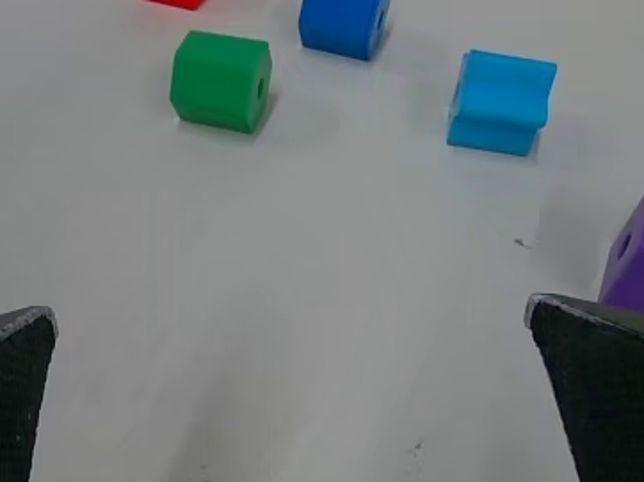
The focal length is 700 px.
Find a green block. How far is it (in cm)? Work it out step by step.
Pixel: (219, 77)
Endpoints: (213, 125), (227, 36)
Apparent span = √((227 - 213)² + (125 - 36)²) = 90 px
True span ≈ 3.2 cm
Distance = focal length × true span / apparent span = 700 × 3.2 / 90 = 24.9 cm
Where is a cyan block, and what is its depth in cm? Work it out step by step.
Pixel: (500, 107)
Endpoints: (494, 150), (509, 55)
Apparent span = √((509 - 494)² + (150 - 55)²) = 96 px
True span ≈ 3.4 cm
Distance = focal length × true span / apparent span = 700 × 3.4 / 96 = 24.8 cm
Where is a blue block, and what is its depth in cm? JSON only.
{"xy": [346, 2], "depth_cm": 27.6}
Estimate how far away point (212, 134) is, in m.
0.262
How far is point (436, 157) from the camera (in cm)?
25.4
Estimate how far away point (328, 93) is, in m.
0.280
